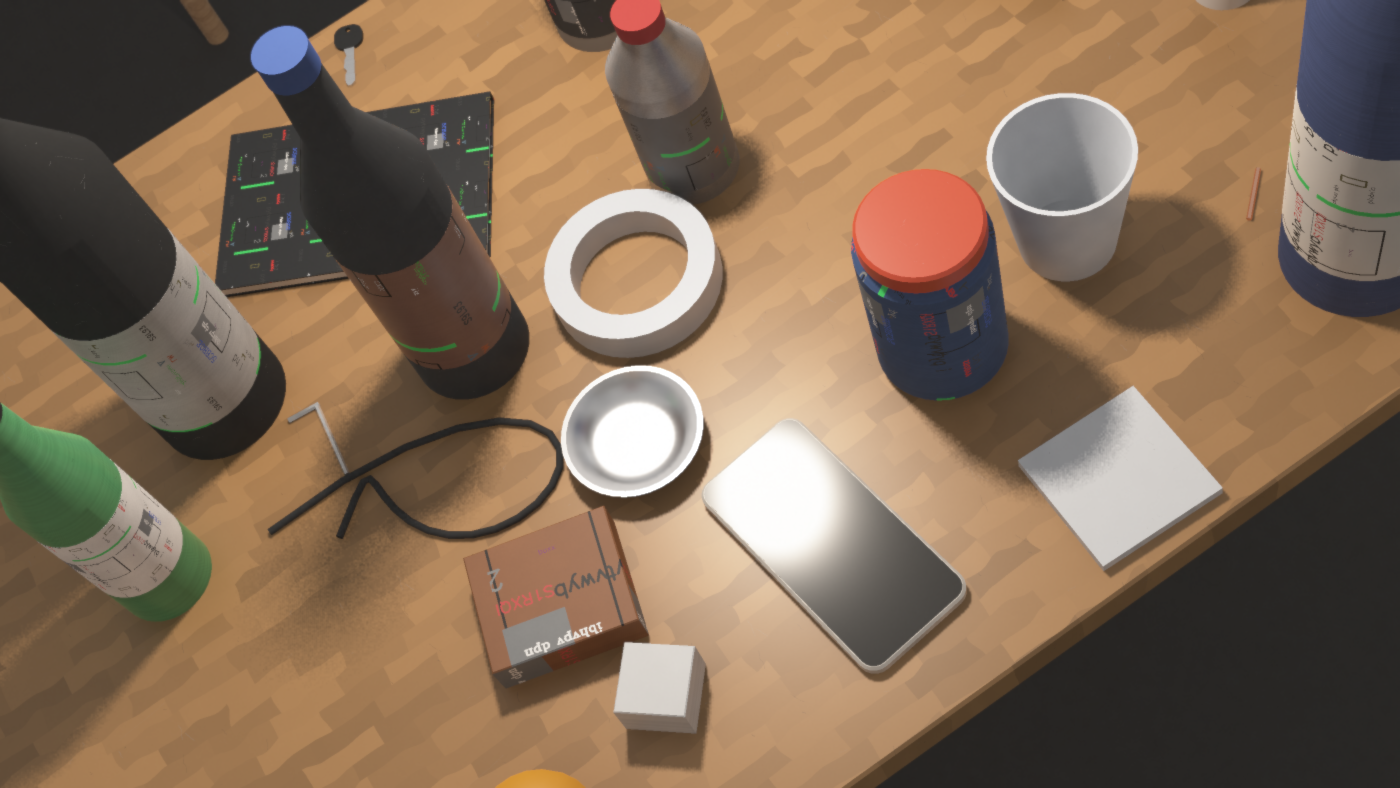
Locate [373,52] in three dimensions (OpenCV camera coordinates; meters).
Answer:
(-0.232, -0.243, 1.299)

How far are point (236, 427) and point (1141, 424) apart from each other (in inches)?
21.69

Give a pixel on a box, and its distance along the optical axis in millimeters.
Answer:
(554, 597), 1037 millimeters

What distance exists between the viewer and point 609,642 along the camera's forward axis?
1.034 metres

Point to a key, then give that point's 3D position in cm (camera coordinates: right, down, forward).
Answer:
(349, 48), at (-25.0, -24.7, 130.2)

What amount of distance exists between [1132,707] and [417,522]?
0.824m

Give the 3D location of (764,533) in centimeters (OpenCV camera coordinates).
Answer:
(3.7, 8.0, 104.8)

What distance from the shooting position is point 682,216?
1.145m

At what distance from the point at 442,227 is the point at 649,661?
0.266 m

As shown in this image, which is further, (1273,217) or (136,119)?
(136,119)

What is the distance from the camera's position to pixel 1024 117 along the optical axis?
1053mm

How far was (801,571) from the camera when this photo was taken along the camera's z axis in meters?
1.032

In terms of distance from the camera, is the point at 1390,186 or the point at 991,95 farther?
the point at 991,95

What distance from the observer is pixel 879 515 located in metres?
1.038

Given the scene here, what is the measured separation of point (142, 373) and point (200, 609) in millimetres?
153

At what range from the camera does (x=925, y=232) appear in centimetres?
96.9

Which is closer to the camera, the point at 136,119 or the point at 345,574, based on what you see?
the point at 345,574

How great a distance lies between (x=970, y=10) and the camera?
1204 mm

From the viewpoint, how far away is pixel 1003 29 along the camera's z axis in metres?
1.191
